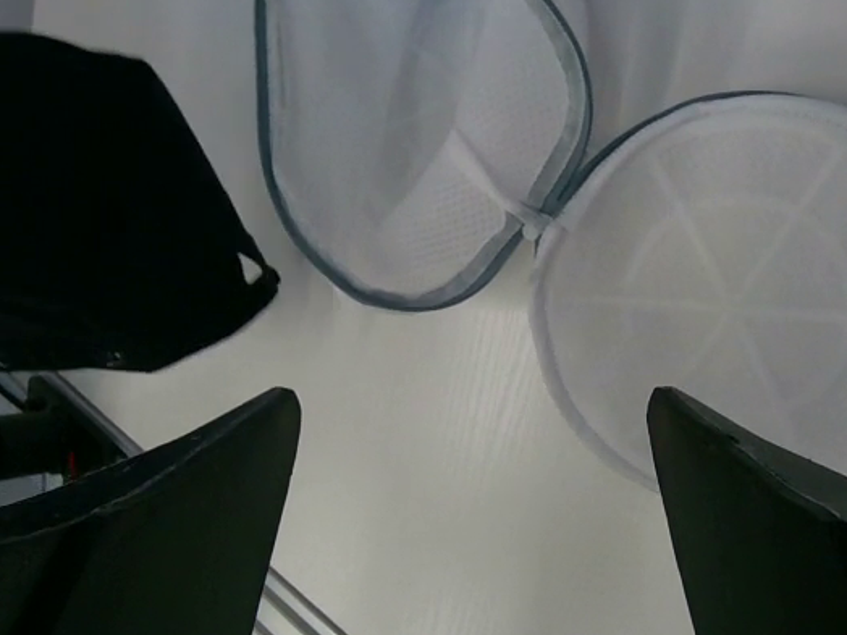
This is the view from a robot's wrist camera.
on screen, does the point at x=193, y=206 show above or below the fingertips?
Above

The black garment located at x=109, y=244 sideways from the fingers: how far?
194 mm to the left

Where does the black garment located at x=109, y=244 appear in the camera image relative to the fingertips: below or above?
Above

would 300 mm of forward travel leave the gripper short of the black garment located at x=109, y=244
No

